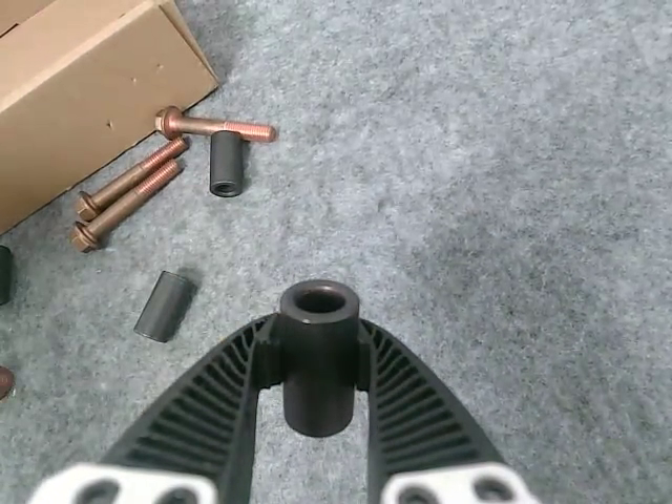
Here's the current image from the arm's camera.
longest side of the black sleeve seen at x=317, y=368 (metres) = 0.042
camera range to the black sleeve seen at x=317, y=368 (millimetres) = 118
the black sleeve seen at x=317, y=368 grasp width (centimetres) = 2.7
